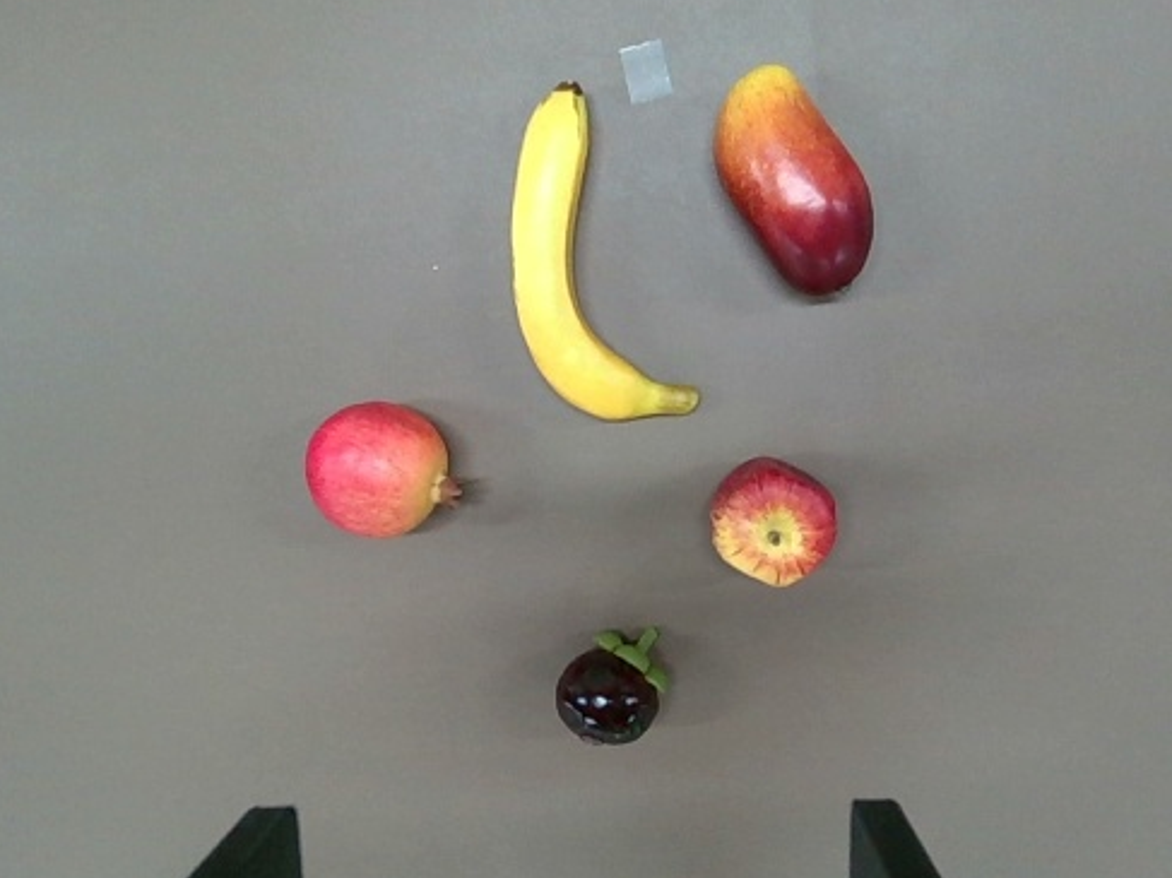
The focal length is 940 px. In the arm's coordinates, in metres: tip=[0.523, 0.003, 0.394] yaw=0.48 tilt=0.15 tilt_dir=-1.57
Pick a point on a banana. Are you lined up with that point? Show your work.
Banana: pixel (581, 366)
Where the gripper would land: (671, 424)
Gap right in the image ≈ -0.050 m
Gap up in the image ≈ 0.038 m
Image right, in the arm's axes = (cos(yaw), sin(yaw)) = (cos(0.48), sin(0.48)) = (0.887, 0.462)
Image up, in the arm's axes = (-sin(yaw), cos(yaw)) = (-0.462, 0.887)
Move = gap right * image right + gap up * image up = -0.050 * (0.887, 0.462) + 0.038 * (-0.462, 0.887) = (-0.062, 0.011) m
Target = tip + move = (0.523, 0.003) + (-0.062, 0.011) = (0.461, 0.014) m
Distance to move = sqrt((-0.062)^2 + 0.011^2) = 0.063 m
Lined up (within 0.02 m)? 0.063 >= 0.02, so no
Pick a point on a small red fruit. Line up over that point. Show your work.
Small red fruit: pixel (379, 460)
Where the gripper would land: (671, 424)
Gap right in the image ≈ -0.159 m
Gap up in the image ≈ -0.009 m
Image right, in the arm's axes = (cos(yaw), sin(yaw)) = (cos(0.48), sin(0.48)) = (0.887, 0.462)
Image up, in the arm's axes = (-sin(yaw), cos(yaw)) = (-0.462, 0.887)
Move = gap right * image right + gap up * image up = -0.159 * (0.887, 0.462) + (-0.009) * (-0.462, 0.887) = (-0.137, -0.081) m
Target = tip + move = (0.523, 0.003) + (-0.137, -0.081) = (0.386, -0.078) m
Distance to move = sqrt((-0.137)^2 + (-0.081)^2) = 0.159 m
Lined up before moving (within 0.02 m)? 0.159 >= 0.02, so no
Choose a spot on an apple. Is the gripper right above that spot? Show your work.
Apple: pixel (768, 511)
Where the gripper would land: (671, 424)
Gap right in the image ≈ 0.055 m
Gap up in the image ≈ -0.038 m
Image right, in the arm's axes = (cos(yaw), sin(yaw)) = (cos(0.48), sin(0.48)) = (0.887, 0.462)
Image up, in the arm's axes = (-sin(yaw), cos(yaw)) = (-0.462, 0.887)
Move = gap right * image right + gap up * image up = 0.055 * (0.887, 0.462) + (-0.038) * (-0.462, 0.887) = (0.066, -0.008) m
Target = tip + move = (0.523, 0.003) + (0.066, -0.008) = (0.589, -0.005) m
Distance to move = sqrt(0.066^2 + (-0.008)^2) = 0.066 m
Lined up (within 0.02 m)? 0.066 >= 0.02, so no
